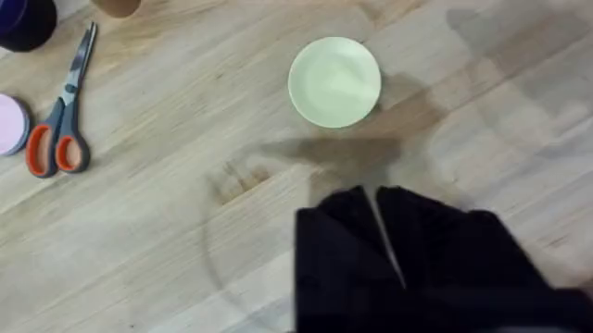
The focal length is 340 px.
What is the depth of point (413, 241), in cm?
15.7
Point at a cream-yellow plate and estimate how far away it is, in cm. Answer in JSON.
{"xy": [334, 78], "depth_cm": 42.3}
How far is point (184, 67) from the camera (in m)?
0.437
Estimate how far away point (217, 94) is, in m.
0.434
